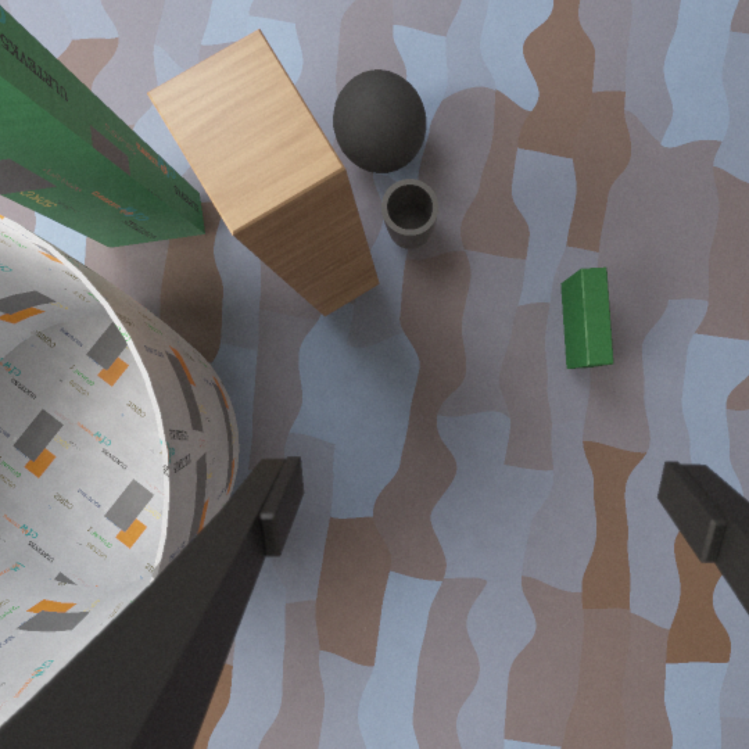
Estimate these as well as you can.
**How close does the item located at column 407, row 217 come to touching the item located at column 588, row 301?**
around 3.5 inches

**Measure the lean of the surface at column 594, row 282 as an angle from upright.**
around 90 degrees

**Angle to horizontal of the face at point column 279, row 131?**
around 0 degrees

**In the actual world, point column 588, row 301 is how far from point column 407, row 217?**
around 5.0 inches

